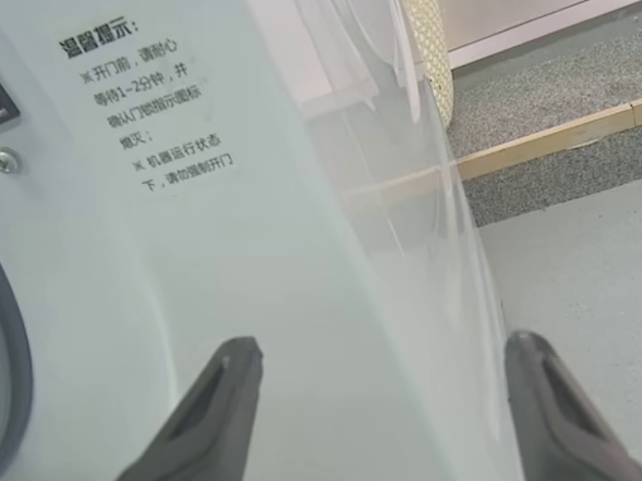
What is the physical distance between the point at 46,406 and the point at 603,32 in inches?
39.01

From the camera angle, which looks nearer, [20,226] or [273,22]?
[273,22]

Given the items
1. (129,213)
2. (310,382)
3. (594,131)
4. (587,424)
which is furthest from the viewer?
(594,131)

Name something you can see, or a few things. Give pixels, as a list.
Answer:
- pale wicker bin (425, 15)

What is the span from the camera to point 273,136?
18.0 centimetres

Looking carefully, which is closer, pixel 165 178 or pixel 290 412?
pixel 165 178

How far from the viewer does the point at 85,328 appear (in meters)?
0.257

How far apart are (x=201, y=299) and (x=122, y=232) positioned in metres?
0.033

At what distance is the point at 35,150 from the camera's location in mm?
213

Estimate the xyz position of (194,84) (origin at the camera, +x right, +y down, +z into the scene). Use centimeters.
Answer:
(-3.4, -4.2, 17.5)

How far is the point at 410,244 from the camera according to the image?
0.910ft

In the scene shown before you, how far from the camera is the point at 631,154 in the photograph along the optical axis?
824 mm

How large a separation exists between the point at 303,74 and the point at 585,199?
782mm

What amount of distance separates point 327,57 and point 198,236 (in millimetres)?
76

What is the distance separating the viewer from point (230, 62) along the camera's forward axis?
0.560 feet

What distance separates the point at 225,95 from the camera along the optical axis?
6.90 inches

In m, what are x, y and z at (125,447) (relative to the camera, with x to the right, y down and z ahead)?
(-0.091, 0.097, 0.295)

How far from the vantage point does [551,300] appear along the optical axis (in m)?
0.732
